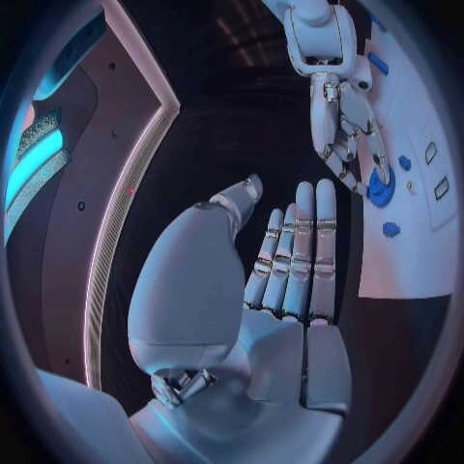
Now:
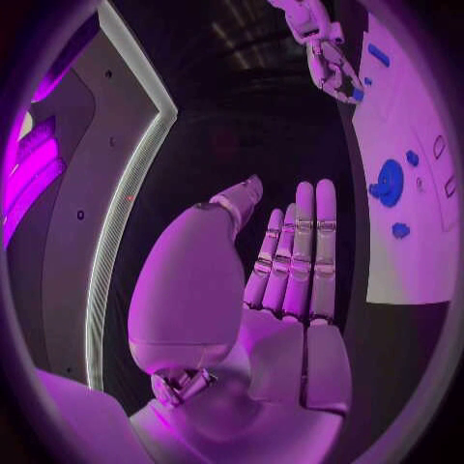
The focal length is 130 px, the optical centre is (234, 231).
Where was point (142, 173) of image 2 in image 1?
[143, 166]
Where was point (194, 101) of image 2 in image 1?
[197, 96]
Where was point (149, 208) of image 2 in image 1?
[149, 201]
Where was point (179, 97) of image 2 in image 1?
[182, 91]
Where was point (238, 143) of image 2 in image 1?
[239, 140]
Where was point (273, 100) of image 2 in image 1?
[275, 98]
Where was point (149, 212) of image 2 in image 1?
[149, 205]
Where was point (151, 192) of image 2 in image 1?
[152, 185]
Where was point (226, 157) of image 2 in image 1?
[227, 153]
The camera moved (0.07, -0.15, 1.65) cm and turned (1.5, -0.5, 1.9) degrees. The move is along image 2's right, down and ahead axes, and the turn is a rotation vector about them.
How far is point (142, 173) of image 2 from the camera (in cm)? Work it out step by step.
Match in image 1: (143, 166)
Lens distortion: too large to triangulate
Depth by eye ~ 120.0 cm
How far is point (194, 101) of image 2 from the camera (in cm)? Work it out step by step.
Match in image 1: (197, 96)
Lens distortion: too large to triangulate
Depth by eye ~ 142.6 cm
